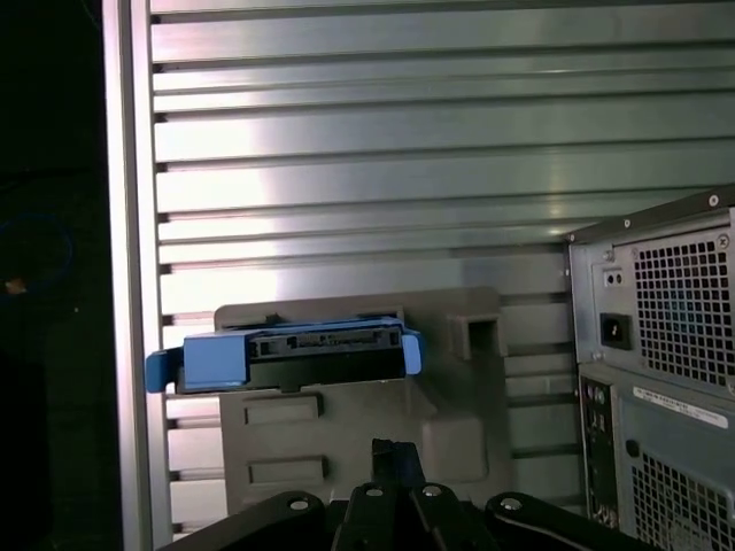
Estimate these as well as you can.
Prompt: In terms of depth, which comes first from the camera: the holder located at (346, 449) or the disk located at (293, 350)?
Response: The disk.

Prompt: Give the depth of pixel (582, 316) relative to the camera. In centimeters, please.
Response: Roughly 34.6cm.

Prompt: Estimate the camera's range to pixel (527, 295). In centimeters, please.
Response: Roughly 35.7cm.

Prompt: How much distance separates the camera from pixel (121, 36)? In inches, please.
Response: Roughly 13.9in.

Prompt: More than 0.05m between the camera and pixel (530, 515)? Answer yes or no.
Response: Yes.

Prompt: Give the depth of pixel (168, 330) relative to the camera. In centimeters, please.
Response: Roughly 34.8cm.

